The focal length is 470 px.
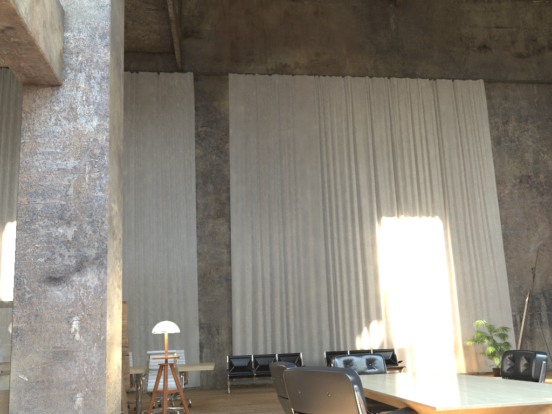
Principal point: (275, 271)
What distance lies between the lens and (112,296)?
13.3ft

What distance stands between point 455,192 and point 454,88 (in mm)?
3275

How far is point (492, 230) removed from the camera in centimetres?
1353

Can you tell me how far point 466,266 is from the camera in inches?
522

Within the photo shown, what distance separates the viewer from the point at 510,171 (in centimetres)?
1410

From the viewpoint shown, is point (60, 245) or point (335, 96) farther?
point (335, 96)

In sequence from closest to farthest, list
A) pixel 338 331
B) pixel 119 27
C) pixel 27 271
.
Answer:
pixel 27 271, pixel 119 27, pixel 338 331

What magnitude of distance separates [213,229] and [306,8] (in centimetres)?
737

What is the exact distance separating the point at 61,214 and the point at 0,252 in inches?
375

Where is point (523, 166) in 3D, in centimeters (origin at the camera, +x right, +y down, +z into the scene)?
(741, -313, 1417)

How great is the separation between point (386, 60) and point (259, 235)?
22.1 feet

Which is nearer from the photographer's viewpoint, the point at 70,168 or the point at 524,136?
the point at 70,168

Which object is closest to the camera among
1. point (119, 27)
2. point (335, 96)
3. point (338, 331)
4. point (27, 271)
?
point (27, 271)

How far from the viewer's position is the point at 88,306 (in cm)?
383

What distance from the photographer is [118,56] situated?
456 centimetres

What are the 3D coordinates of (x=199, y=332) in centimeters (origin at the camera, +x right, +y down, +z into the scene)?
(-200, 161, 1231)

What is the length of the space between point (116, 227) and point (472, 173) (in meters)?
12.1

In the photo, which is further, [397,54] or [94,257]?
[397,54]

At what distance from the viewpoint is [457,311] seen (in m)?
13.0

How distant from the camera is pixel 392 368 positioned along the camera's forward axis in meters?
11.4

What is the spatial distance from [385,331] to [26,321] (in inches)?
407

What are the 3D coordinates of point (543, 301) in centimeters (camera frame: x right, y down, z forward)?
(764, 86, 1355)

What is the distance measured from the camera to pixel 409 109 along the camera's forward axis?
1389 cm
